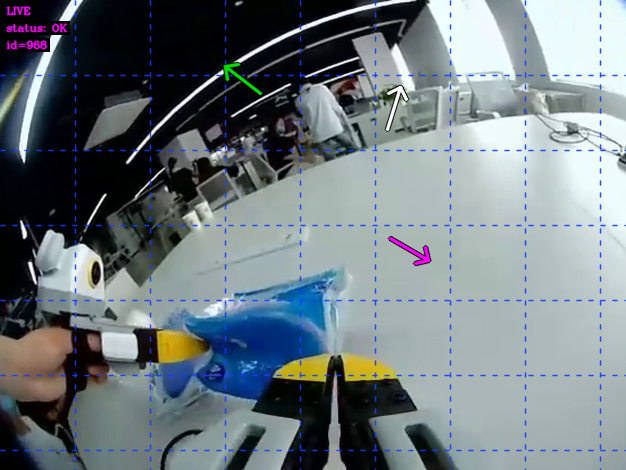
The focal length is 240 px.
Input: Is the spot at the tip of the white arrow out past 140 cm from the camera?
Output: yes
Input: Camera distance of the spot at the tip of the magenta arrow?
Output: 24.4 cm
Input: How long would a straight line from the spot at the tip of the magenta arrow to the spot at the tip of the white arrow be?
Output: 338.3 cm
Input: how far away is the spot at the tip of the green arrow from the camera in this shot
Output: 305.6 cm
